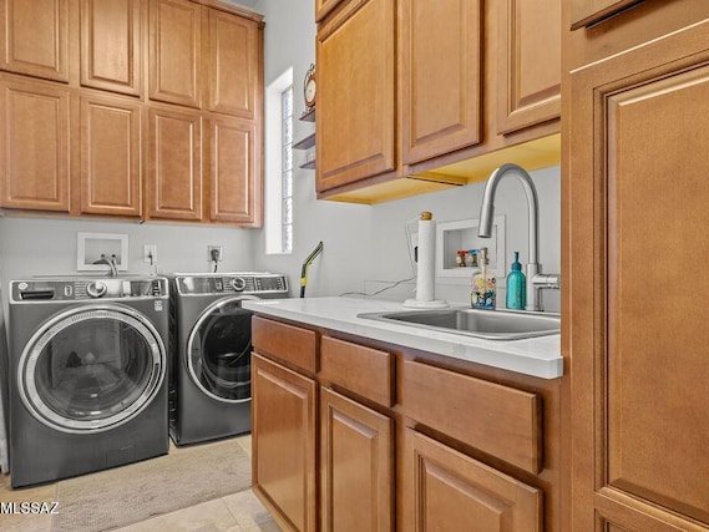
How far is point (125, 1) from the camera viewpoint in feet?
9.34

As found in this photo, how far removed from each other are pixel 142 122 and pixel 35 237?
98 centimetres

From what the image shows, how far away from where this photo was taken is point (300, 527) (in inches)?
59.1

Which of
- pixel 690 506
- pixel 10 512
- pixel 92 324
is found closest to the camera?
pixel 690 506

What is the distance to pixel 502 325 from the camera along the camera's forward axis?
1.42 meters

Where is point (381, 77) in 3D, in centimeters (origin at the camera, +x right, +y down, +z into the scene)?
(10, -66, 161)

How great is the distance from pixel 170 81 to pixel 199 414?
2.13 metres

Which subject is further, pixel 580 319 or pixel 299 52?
pixel 299 52

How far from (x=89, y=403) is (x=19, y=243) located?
3.95 ft

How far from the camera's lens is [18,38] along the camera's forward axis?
8.34 ft

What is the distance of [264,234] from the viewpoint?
3379 mm

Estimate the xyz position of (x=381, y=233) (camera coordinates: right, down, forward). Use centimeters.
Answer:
(13, -16, 220)

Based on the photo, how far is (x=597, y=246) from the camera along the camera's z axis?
0.66 meters

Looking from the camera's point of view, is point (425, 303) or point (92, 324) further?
point (92, 324)

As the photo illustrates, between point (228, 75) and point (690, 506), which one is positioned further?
point (228, 75)

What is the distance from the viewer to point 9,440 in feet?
7.16

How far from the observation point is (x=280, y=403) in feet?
5.34

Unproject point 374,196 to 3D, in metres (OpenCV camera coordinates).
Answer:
(0.09, -0.32, 2.07)

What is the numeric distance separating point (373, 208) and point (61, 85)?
201 cm

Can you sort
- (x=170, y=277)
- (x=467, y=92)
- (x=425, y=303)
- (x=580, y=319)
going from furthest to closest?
1. (x=170, y=277)
2. (x=425, y=303)
3. (x=467, y=92)
4. (x=580, y=319)

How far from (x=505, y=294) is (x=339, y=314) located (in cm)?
59

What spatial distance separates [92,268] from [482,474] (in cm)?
292

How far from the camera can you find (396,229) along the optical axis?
82.8 inches
